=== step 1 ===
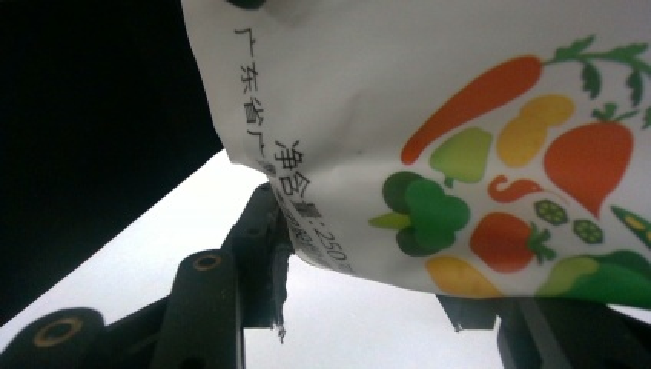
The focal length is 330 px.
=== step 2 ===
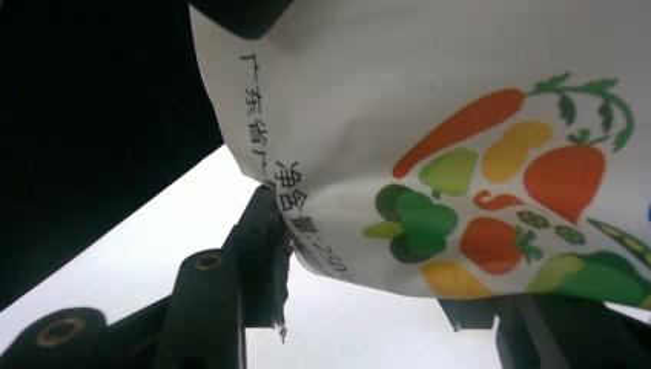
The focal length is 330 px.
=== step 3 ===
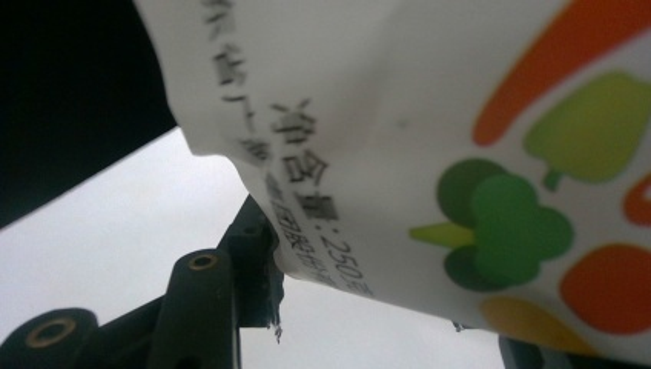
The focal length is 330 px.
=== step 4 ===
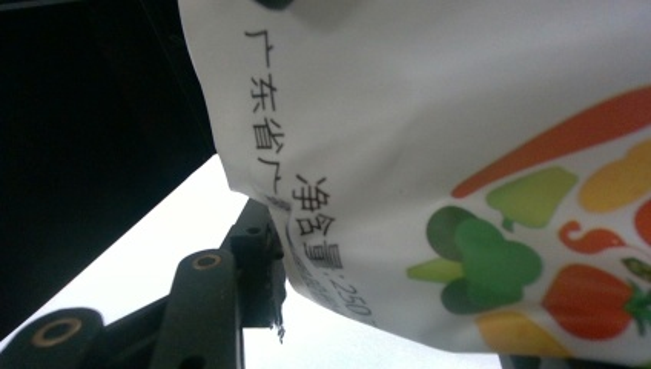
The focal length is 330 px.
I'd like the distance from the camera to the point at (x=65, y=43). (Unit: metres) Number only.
0.853
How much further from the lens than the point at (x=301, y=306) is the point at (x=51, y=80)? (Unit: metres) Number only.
0.601
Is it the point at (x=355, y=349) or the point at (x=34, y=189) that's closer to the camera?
point at (x=355, y=349)
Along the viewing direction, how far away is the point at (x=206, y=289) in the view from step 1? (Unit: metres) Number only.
0.064
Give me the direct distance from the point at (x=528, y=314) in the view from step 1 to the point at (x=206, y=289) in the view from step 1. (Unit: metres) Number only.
0.060
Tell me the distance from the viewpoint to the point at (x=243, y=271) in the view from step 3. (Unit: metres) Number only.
0.081
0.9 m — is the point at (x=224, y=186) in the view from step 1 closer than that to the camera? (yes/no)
yes
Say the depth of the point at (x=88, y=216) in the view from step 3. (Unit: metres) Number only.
0.305
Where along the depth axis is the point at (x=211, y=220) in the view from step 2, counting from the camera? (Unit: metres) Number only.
0.368
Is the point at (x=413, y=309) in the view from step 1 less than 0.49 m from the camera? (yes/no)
yes
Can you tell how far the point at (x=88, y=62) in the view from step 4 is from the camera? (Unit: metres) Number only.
0.898
